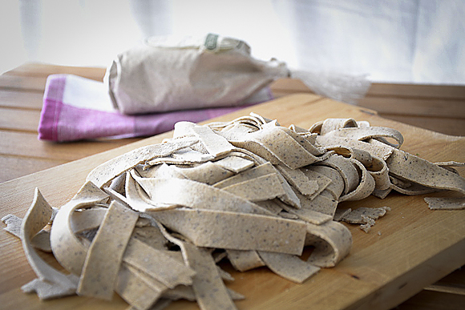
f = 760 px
So how far is the paper flour bag at pixel x=188, y=75 from the buckwheat pasta strip at pixel x=236, y=229 in centimetres? No need to be exact.
My estimate is 28 centimeters.
What distance separates the paper flour bag from the camera in centimetres? No need to be exact.
Somewhere near 77 centimeters.
What is the distance between the camera and the buckwheat pasta strip at pixel x=236, y=229 in centimetres? No need to be exact.
About 53 centimeters.
Determine the distance from the striped cloth napkin at pixel x=103, y=118 to point x=15, y=261. Report lengths in centimetres. No need to be exact.
approx 25 centimeters
How far does the camera sit from the striped cloth napkin at pixel x=103, y=118 in centimetres? No need to be exact.
76 centimeters.
